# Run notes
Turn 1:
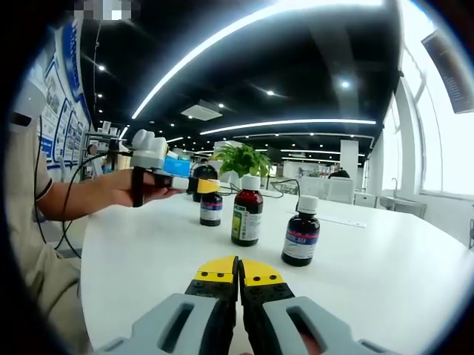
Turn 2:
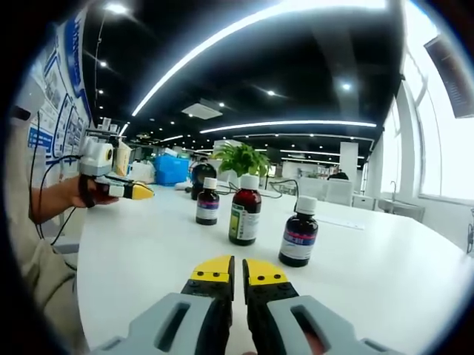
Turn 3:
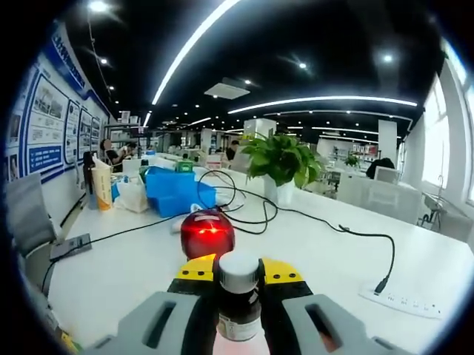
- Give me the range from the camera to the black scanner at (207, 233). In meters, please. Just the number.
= 0.21
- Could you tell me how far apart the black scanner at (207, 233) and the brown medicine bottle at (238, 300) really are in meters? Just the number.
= 0.14
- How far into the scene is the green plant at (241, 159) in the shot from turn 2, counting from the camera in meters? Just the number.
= 0.97
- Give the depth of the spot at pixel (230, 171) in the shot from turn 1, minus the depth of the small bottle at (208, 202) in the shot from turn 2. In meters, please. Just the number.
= 0.70
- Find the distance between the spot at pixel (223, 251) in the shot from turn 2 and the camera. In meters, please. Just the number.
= 0.22
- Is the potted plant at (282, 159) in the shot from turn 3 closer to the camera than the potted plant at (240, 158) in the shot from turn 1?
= Yes.
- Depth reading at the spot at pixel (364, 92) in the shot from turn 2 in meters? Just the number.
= 2.01
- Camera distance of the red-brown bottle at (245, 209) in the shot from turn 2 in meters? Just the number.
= 0.24
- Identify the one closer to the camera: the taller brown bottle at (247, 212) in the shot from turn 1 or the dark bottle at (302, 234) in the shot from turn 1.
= dark bottle
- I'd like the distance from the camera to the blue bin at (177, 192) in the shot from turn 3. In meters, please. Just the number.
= 0.47
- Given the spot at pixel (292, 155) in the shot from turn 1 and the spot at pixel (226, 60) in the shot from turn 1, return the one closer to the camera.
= spot at pixel (226, 60) in the shot from turn 1
